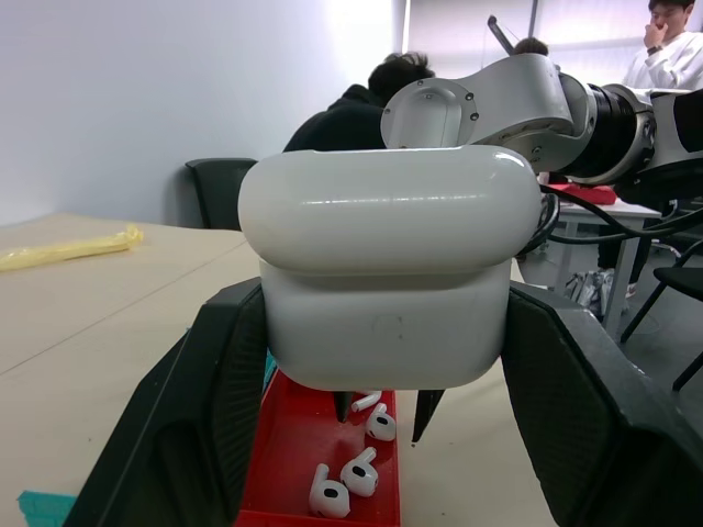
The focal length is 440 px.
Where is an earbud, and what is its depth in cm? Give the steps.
Location: (327, 500)
Opposite edges: (311, 486), (348, 497)
Size in pixels = √((348 − 311)² + (497 − 486)²) = 39 px
True size ≈ 1.9 cm
Depth = focal length × true size / size in pixels = 440 × 1.9 / 39 = 21.4 cm
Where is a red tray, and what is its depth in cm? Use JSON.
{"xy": [281, 439], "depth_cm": 26.4}
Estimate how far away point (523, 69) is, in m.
0.233
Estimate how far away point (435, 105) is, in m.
0.242
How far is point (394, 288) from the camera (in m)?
0.082
